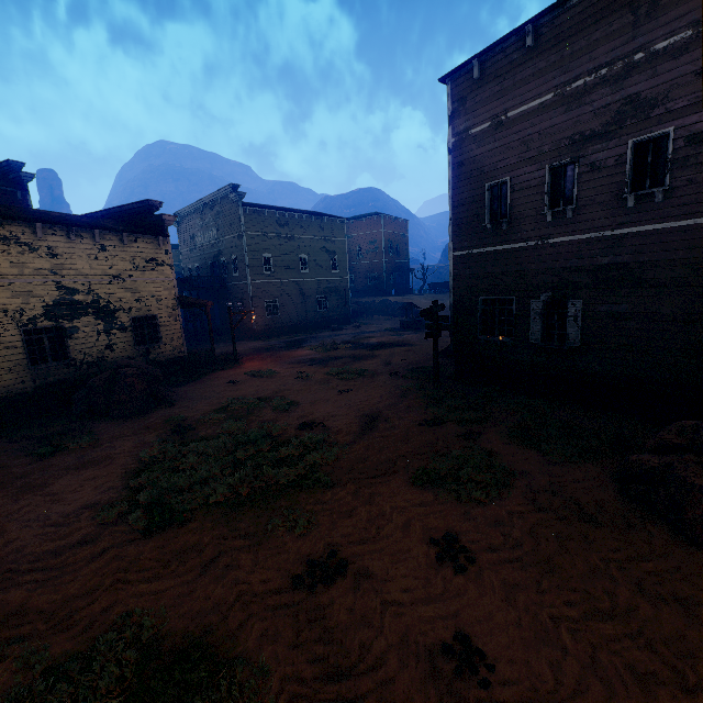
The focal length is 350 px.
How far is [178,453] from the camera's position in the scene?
947 centimetres

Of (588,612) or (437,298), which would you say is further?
(437,298)

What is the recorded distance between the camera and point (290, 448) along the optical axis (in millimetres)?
9078

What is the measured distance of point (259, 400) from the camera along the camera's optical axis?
1357 centimetres

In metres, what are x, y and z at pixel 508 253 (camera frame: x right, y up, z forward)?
(5.25, 3.30, 11.79)

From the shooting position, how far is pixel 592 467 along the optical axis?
724cm

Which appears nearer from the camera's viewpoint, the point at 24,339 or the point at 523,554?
the point at 523,554

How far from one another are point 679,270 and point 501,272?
4.63m

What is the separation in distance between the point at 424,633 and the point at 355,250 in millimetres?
50473

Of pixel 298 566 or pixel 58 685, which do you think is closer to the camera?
pixel 58 685

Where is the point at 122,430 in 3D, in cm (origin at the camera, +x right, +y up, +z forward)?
(-742, -255, 1139)

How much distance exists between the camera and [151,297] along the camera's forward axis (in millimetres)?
17016

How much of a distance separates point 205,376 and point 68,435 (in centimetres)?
724

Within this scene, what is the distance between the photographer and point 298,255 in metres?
33.2

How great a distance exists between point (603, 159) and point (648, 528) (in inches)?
351

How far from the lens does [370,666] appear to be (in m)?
3.76

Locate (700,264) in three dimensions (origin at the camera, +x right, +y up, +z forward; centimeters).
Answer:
(805, 201, 811)

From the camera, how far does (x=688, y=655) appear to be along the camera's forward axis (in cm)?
366

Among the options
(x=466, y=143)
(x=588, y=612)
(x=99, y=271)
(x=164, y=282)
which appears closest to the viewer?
(x=588, y=612)

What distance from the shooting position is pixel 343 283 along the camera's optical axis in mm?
37719

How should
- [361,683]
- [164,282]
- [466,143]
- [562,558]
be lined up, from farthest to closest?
1. [164,282]
2. [466,143]
3. [562,558]
4. [361,683]

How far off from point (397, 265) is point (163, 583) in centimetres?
5064

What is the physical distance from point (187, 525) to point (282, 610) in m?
2.76
